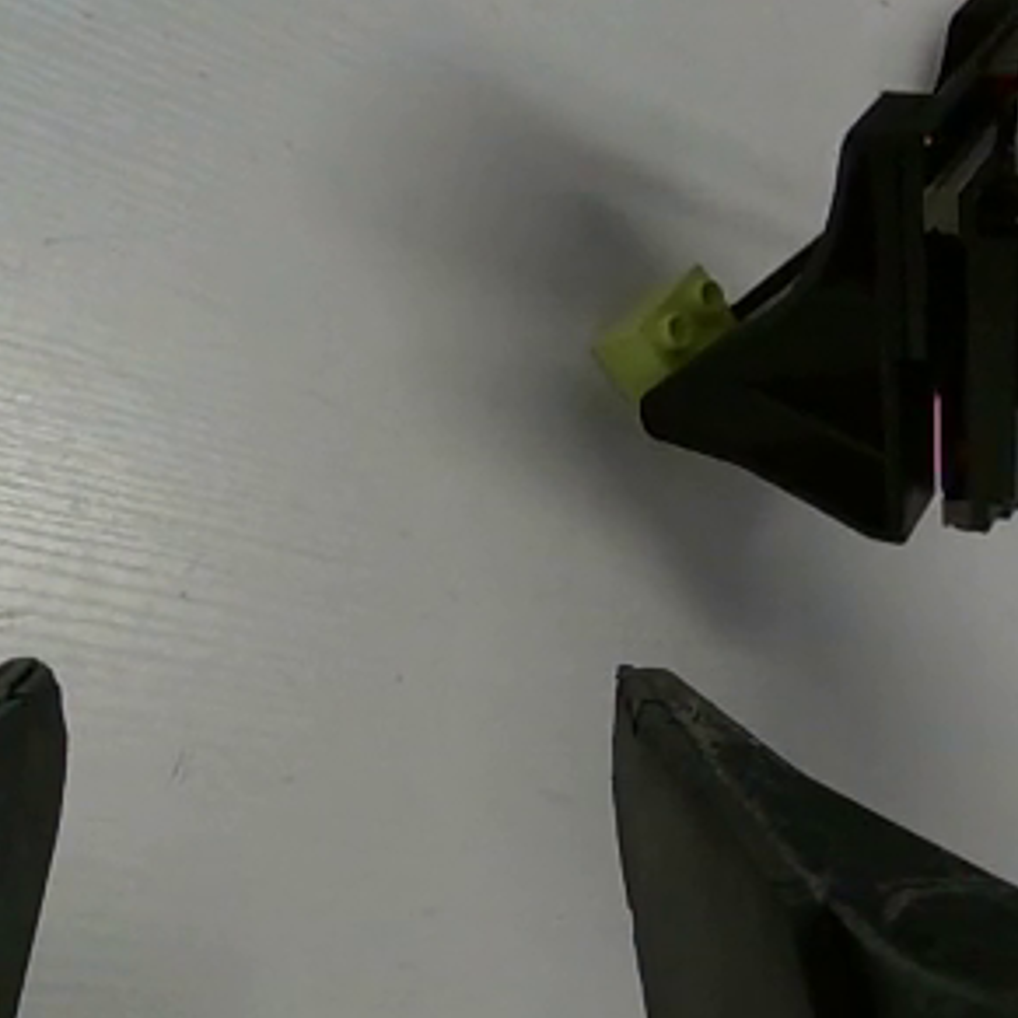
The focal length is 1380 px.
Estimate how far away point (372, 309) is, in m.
0.336
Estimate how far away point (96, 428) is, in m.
0.297
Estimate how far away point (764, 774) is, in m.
0.108
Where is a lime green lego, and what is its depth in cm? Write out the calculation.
Position in the image: (683, 316)
Opposite edges: (610, 374), (719, 291)
Span in the image = sqrt((719 - 610)^2 + (374 - 291)^2) = 137 px
True span ≈ 3.5 cm
Distance from the camera = focal length * true span / span in the image = 1380 * 3.5 / 137 = 35.3 cm
